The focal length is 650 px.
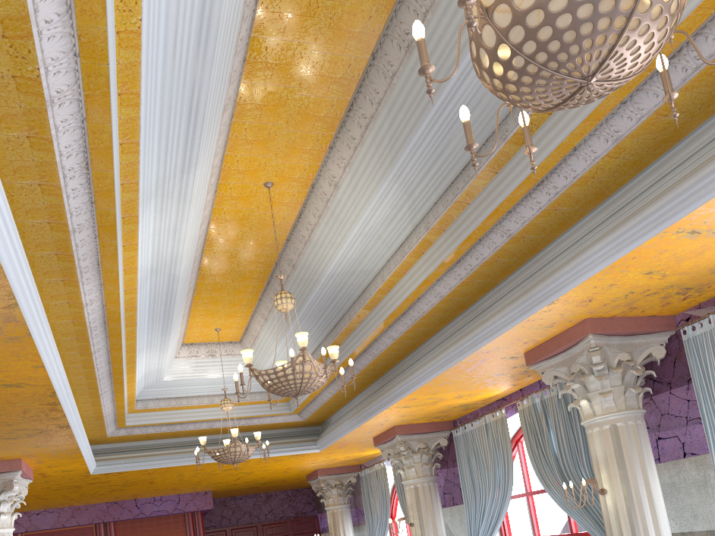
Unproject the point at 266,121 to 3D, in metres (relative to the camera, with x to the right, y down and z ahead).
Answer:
(-0.74, -1.13, 5.72)

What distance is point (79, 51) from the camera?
10.8 ft

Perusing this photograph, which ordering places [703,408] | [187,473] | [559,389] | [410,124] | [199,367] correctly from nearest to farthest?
[410,124]
[703,408]
[559,389]
[199,367]
[187,473]

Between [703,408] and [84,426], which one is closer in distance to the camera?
[703,408]

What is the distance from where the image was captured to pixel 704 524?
595 centimetres

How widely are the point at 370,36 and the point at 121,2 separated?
211 centimetres

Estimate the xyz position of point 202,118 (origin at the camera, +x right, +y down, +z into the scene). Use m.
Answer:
(-1.05, -0.96, 4.76)

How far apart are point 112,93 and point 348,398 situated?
733cm

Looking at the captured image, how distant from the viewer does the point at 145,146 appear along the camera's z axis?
15.5ft

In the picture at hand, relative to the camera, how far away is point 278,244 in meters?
7.69

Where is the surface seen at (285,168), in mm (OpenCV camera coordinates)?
(-657, -863, 6361)

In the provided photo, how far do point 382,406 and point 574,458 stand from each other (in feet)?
8.62

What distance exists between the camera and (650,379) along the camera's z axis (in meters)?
6.77

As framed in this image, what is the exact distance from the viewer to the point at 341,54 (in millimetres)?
5187

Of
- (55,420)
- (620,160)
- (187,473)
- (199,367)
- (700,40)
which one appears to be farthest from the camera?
(187,473)

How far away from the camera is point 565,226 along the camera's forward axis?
563cm

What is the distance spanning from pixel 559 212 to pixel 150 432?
7909mm

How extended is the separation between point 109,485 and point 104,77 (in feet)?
33.8

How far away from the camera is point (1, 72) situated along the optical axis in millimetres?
3191

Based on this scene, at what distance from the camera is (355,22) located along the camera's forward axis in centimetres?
495

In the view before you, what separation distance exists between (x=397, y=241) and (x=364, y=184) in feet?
2.52

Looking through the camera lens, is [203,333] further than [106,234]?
Yes

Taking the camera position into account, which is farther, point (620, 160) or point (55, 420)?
point (55, 420)
